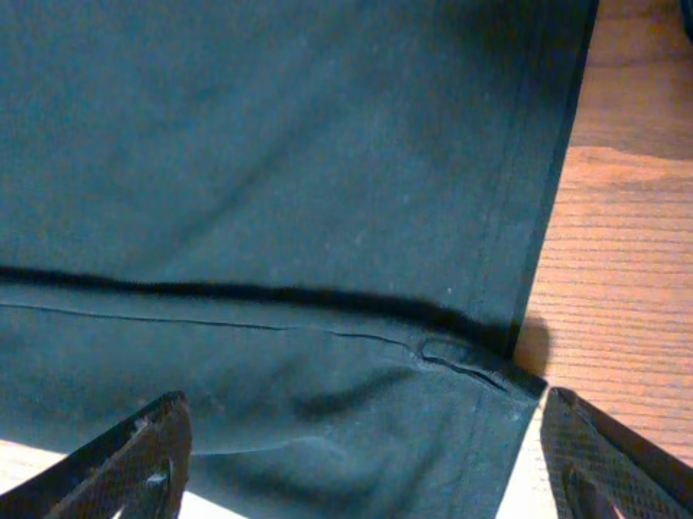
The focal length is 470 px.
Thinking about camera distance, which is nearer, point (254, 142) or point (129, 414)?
point (254, 142)

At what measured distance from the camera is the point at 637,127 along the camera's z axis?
0.591ft

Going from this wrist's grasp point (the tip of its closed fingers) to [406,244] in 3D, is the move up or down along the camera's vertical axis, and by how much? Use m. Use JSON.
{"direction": "up", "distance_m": 0.041}

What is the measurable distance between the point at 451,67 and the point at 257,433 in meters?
0.19

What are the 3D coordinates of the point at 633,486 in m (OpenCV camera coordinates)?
(0.039, 0.031, 0.062)

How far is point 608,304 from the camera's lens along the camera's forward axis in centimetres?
19.4

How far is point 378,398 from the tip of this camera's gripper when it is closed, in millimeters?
131

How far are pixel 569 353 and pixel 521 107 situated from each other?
107 mm

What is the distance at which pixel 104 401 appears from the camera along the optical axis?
251 millimetres

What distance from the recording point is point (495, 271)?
0.659ft

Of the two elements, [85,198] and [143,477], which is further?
[85,198]

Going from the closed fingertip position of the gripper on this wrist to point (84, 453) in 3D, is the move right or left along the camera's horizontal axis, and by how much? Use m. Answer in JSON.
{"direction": "left", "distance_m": 0.042}

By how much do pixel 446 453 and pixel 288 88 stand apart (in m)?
0.18

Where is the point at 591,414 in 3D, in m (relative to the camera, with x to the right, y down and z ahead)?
(0.041, 0.026, 0.076)

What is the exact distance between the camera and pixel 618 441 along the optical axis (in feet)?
0.23

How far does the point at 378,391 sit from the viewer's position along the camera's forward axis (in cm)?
22.1

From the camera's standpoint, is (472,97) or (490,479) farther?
(490,479)

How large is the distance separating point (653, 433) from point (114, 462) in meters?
0.22

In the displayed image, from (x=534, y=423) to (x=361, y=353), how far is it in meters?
0.09

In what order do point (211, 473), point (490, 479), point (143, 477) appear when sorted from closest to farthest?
point (143, 477) → point (490, 479) → point (211, 473)

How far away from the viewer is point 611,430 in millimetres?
72

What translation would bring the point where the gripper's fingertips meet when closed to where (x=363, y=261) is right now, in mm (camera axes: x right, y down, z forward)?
(5, -33, 117)

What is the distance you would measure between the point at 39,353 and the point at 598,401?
11.06 inches

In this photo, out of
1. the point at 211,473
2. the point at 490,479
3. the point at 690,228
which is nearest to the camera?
the point at 690,228

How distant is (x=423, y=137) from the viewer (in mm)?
197

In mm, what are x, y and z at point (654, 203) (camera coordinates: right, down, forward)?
(125, -23, 184)

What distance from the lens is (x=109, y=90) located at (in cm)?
22.1
